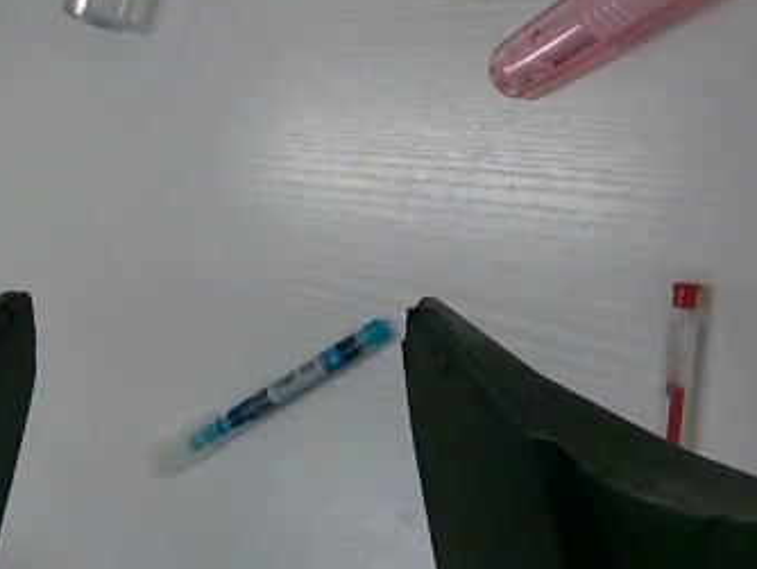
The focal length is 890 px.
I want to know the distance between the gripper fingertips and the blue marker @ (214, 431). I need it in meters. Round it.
0.26 meters.
